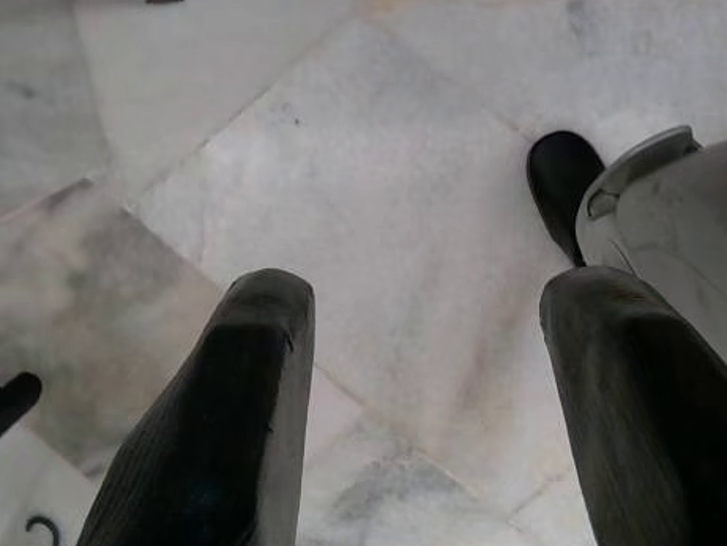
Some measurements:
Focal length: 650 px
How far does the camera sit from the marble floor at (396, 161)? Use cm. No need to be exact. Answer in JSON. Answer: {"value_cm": 62}
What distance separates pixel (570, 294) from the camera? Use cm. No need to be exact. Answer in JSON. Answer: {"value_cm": 9}
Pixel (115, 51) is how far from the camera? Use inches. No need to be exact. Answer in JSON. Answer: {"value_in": 26}
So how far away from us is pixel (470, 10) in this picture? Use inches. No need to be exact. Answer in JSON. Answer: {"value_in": 23}
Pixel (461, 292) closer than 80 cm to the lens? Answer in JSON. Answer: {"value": true}
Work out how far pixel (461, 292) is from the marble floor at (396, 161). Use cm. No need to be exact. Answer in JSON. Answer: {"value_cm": 14}
